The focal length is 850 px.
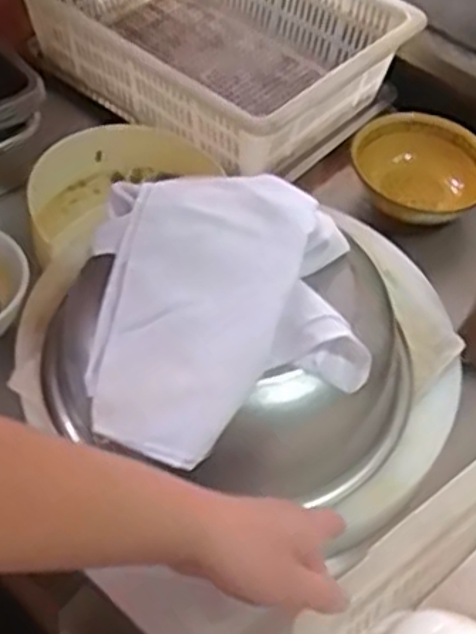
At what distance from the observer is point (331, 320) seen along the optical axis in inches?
28.77

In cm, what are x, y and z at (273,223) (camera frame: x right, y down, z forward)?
(3.2, -8.3, 76.3)

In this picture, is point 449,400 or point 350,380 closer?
point 350,380

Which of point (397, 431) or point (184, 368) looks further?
point (397, 431)

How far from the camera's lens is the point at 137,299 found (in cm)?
73.9

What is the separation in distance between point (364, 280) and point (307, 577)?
0.342m

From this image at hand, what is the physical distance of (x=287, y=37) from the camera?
134.5cm

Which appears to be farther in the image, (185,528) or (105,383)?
(105,383)

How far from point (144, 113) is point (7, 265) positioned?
0.332 metres

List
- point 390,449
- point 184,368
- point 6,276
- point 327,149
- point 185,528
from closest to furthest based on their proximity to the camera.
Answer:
point 185,528 → point 184,368 → point 390,449 → point 6,276 → point 327,149

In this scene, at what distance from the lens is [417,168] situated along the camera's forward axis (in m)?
1.144

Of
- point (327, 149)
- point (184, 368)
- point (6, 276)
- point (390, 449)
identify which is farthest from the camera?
point (327, 149)

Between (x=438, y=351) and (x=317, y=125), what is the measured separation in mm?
412

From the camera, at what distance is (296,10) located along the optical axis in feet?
4.311

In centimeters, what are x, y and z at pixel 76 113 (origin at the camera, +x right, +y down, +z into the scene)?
(-20.8, -26.1, 109.9)

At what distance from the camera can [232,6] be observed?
1417mm

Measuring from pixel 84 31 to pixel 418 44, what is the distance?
473 millimetres

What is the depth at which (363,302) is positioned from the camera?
0.811 metres

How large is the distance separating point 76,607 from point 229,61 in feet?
2.640

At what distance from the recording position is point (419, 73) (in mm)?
1239

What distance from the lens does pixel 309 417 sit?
0.765 m

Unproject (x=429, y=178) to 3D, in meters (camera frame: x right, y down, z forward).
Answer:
(0.255, -0.184, 1.137)

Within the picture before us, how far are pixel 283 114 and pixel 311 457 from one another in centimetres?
44.5
